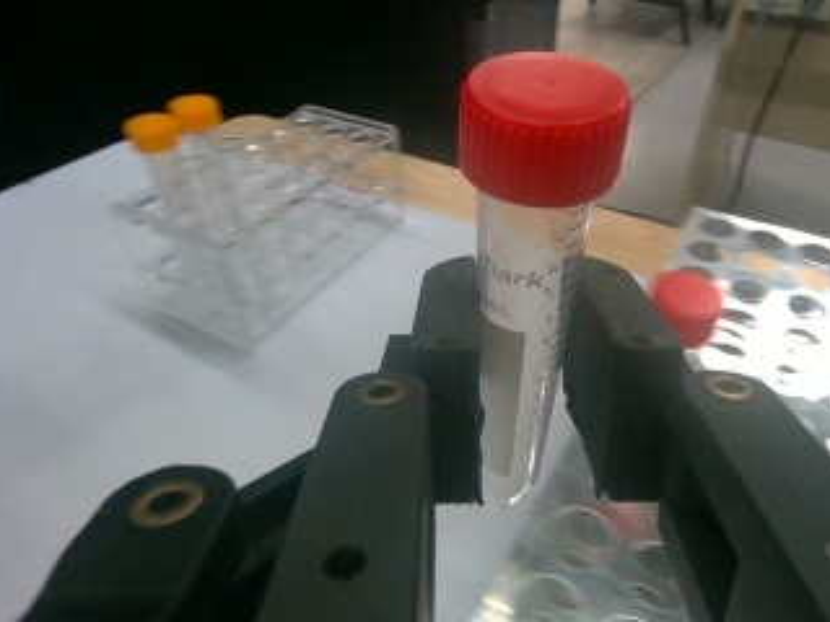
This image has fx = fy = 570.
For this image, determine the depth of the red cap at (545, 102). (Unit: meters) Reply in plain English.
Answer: Measured from the camera, the red cap at (545, 102) is 0.057 m away.
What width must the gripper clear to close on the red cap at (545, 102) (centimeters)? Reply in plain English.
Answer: Edge to edge, the red cap at (545, 102) spans 1.8 cm.
